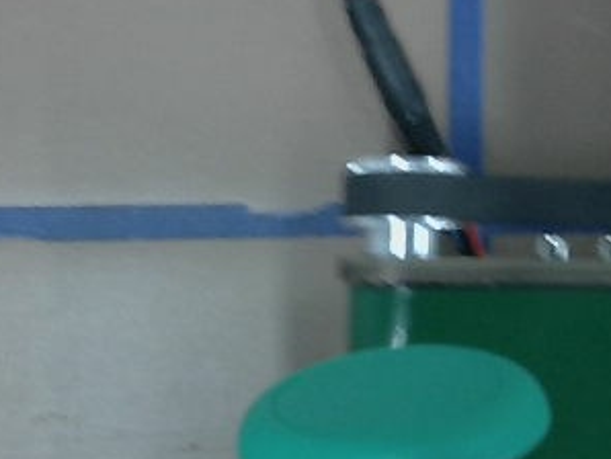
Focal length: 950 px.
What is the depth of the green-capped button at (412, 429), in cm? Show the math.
True span ≈ 4.2 cm
Edges: (241, 447), (547, 415)
Span in pixels = sqrt((547 - 241)^2 + (447 - 415)^2) = 308 px
Depth = focal length * true span / span in pixels = 950 * 4.2 / 308 = 13.0 cm
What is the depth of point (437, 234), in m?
0.20
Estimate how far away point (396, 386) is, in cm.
13.6
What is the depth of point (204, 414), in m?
0.27
